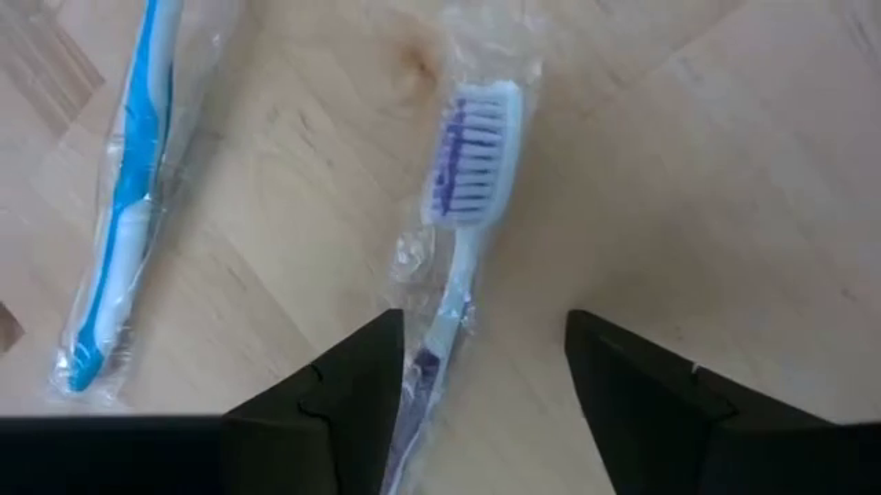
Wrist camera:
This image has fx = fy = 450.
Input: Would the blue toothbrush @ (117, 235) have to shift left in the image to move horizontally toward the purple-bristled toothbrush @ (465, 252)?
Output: No.
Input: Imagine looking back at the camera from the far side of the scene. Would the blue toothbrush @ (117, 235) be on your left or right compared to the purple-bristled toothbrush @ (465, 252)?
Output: Right.
